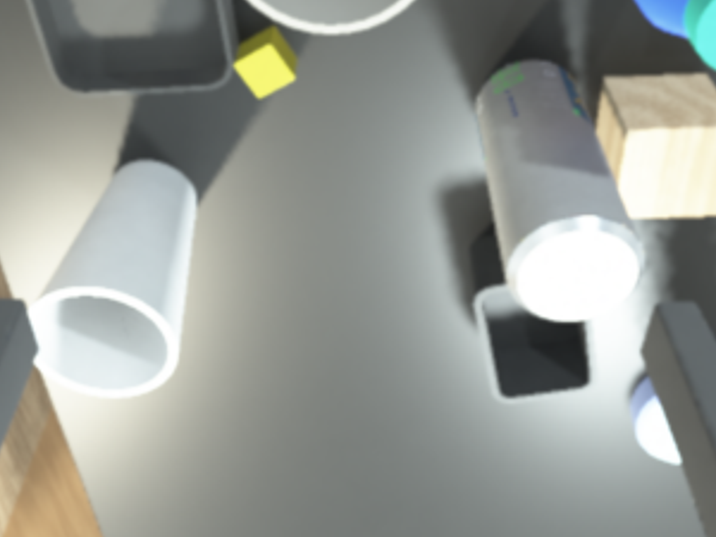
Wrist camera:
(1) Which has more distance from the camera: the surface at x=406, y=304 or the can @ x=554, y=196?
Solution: The surface at x=406, y=304, it's more distant.
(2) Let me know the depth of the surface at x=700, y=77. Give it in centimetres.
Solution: 41.3 centimetres from the camera.
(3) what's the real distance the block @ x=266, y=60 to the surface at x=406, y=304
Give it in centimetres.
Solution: Around 19.0 centimetres, point to point.
